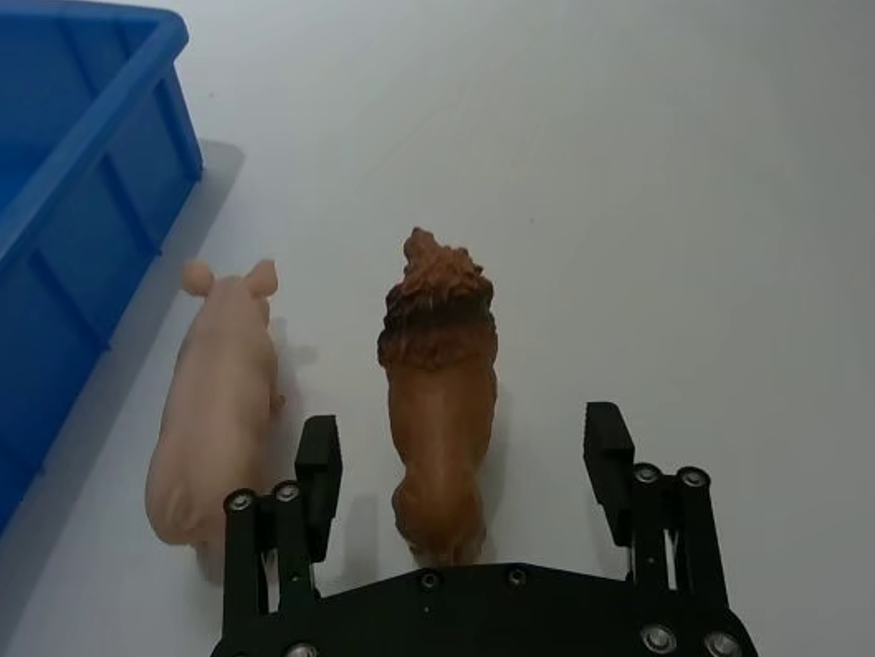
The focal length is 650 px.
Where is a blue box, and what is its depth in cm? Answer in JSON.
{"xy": [58, 154], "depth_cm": 20.2}
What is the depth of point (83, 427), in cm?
21.8
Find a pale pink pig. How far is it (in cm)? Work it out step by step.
Position in the image: (224, 399)
Edges: (195, 548), (243, 277)
Size in the image = √((243 − 195)² + (548 − 277)²) = 275 px
True size ≈ 8.1 cm
Depth = focal length × true size / size in the image = 650 × 8.1 / 275 = 19.1 cm
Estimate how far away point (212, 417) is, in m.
0.170
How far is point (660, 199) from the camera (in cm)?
29.3
